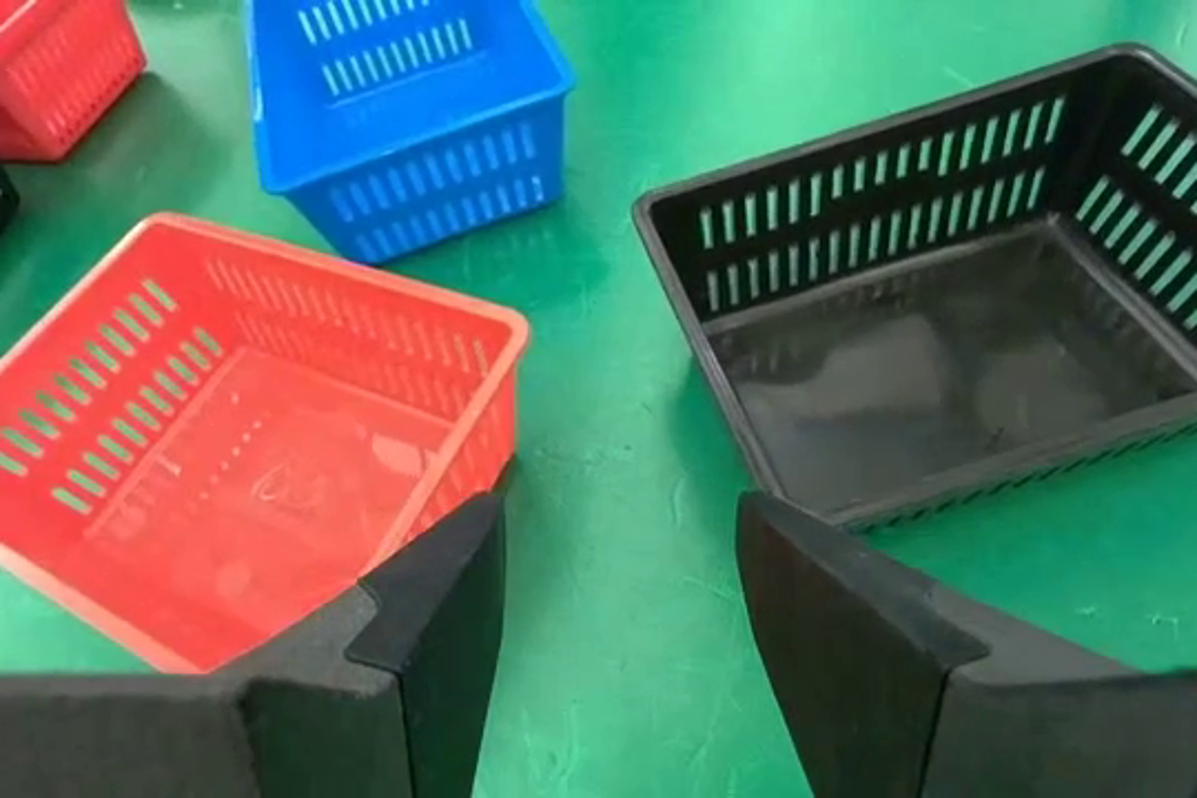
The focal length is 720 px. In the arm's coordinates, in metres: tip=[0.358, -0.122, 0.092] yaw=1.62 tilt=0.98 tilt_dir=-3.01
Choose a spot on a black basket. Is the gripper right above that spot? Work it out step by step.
Black basket: at (960, 280)
Going straight down, the gripper lands at: (642, 692)
Error right in the picture ≈ 0.114 m
Error up in the picture ≈ 0.124 m
Picture right, in the arm's axes = (cos(yaw), sin(yaw)) = (cos(1.62), sin(1.62)) = (-0.049, 0.999)
Picture up, in the arm's axes = (-sin(yaw), cos(yaw)) = (-0.999, -0.049)
Move = error right × picture right + error up × picture up = 0.114 × (-0.049, 0.999) + 0.124 × (-0.999, -0.049) = (-0.129, 0.108) m
Goal = tip + move = (0.358, -0.122) + (-0.129, 0.108) = (0.229, -0.014) m
Distance to move = √((-0.129)² + 0.108²) = 0.168 m
Lined up (within 0.02 m)? 0.168 ≥ 0.02, so no
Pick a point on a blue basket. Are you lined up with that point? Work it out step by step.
Blue basket: at (408, 87)
Going straight down, the gripper lands at: (642, 692)
Error right in the picture ≈ -0.097 m
Error up in the picture ≈ 0.293 m
Picture right, in the arm's axes = (cos(yaw), sin(yaw)) = (cos(1.62), sin(1.62)) = (-0.049, 0.999)
Picture up, in the arm's axes = (-sin(yaw), cos(yaw)) = (-0.999, -0.049)
Move = error right × picture right + error up × picture up = -0.097 × (-0.049, 0.999) + 0.293 × (-0.999, -0.049) = (-0.288, -0.111) m
Goal = tip + move = (0.358, -0.122) + (-0.288, -0.111) = (0.070, -0.233) m
Distance to move = √((-0.288)² + (-0.111)²) = 0.309 m
Lined up (within 0.02 m)? 0.309 ≥ 0.02, so no
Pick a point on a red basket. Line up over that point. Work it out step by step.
Red basket: at (242, 417)
Going straight down, the gripper lands at: (642, 692)
Error right in the picture ≈ -0.136 m
Error up in the picture ≈ 0.099 m
Picture right, in the arm's axes = (cos(yaw), sin(yaw)) = (cos(1.62), sin(1.62)) = (-0.049, 0.999)
Picture up, in the arm's axes = (-sin(yaw), cos(yaw)) = (-0.999, -0.049)
Move = error right × picture right + error up × picture up = -0.136 × (-0.049, 0.999) + 0.099 × (-0.999, -0.049) = (-0.092, -0.141) m
Goal = tip + move = (0.358, -0.122) + (-0.092, -0.141) = (0.266, -0.263) m
Distance to move = √((-0.092)² + (-0.141)²) = 0.168 m
Lined up before moving (within 0.02 m)? 0.168 ≥ 0.02, so no
